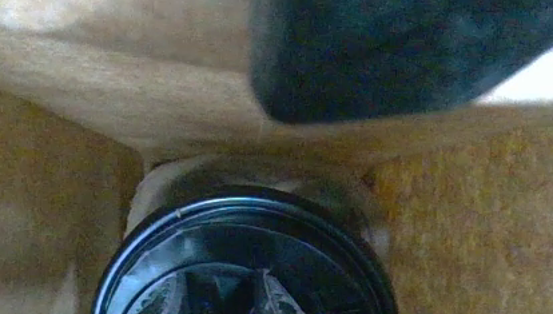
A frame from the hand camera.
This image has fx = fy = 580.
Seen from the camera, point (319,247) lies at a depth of 14.1 centimeters.
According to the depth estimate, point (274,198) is 14.4 centimeters from the camera.
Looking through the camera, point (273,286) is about 13.1 centimeters away.
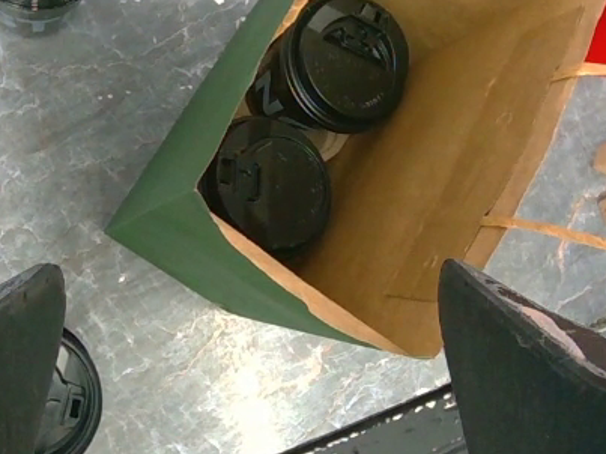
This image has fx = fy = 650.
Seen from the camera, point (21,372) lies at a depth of 11.9 centimeters.
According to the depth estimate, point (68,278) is 44.4 centimeters from the camera.
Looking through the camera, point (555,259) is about 62.0 centimeters away.
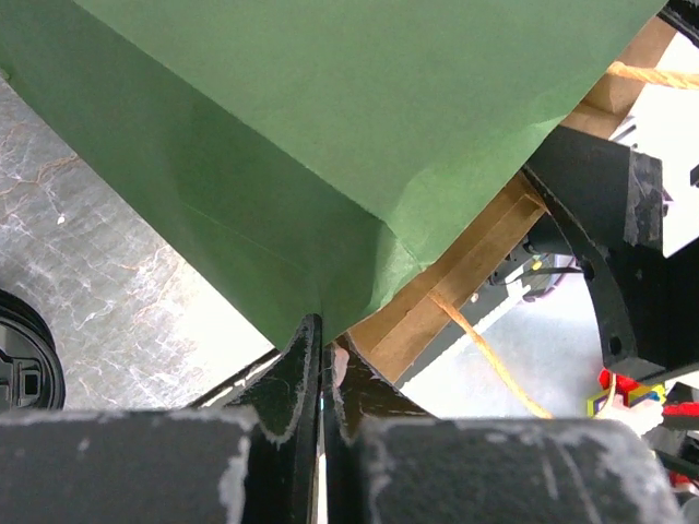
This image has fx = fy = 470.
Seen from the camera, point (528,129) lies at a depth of 11.8 centimeters.
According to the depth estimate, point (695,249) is 17.9 centimeters from the camera.
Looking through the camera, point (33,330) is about 21.9 centimeters away.
